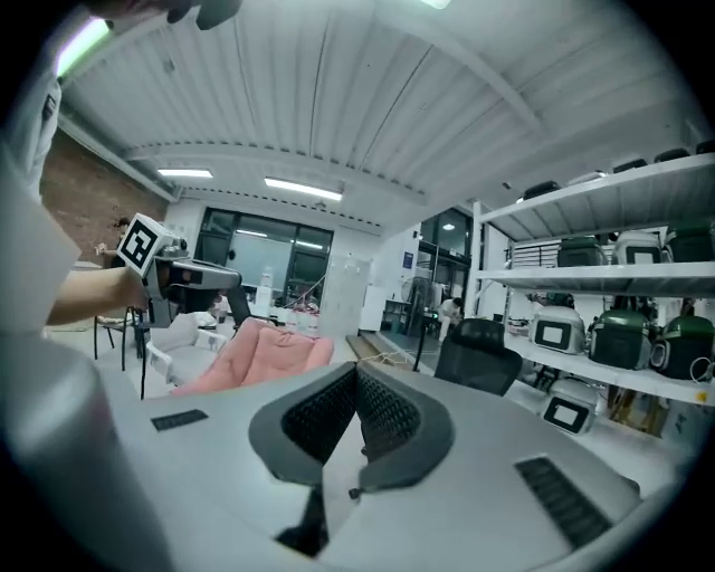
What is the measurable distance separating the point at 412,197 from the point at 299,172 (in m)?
1.894

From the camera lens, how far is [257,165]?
2.280m

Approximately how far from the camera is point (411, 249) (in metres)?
4.681

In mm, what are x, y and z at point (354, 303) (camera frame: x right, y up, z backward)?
(-98, -454, -3797)

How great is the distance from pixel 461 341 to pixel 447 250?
5.238 m

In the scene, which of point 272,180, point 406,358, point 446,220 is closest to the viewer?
point 272,180

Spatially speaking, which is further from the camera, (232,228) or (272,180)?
(232,228)

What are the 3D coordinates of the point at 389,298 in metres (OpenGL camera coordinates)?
(0.805, -0.415, -4.438)

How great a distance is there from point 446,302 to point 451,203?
2599 mm

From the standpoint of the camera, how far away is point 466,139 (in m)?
1.264

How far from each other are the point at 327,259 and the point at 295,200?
1666 mm

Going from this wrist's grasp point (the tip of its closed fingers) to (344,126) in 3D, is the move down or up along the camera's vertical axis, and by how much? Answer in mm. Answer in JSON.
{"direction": "up", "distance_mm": 1778}

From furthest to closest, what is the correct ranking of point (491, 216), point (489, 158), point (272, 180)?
point (272, 180) > point (489, 158) > point (491, 216)

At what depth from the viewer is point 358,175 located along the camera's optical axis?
7.229 feet

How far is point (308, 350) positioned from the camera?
3.115ft

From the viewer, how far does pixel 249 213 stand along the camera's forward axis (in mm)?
3766

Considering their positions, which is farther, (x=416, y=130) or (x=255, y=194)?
(x=255, y=194)

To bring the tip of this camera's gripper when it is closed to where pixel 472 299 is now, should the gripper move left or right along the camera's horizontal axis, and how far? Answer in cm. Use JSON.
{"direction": "right", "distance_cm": 77.6}

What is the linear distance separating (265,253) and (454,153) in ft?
14.135

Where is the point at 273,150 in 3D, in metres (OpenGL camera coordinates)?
(-1.206, 1.871, -1.869)

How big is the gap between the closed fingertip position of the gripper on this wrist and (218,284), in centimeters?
21.1

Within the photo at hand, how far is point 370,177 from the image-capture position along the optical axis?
88.62 inches

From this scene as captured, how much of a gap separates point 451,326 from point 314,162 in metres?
4.370

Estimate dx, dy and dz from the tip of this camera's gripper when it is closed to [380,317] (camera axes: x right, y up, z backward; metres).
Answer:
(0.510, -0.763, -3.812)

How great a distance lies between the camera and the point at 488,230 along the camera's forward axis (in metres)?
5.628

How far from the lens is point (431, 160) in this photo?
173.3 centimetres

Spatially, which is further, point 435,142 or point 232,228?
point 232,228
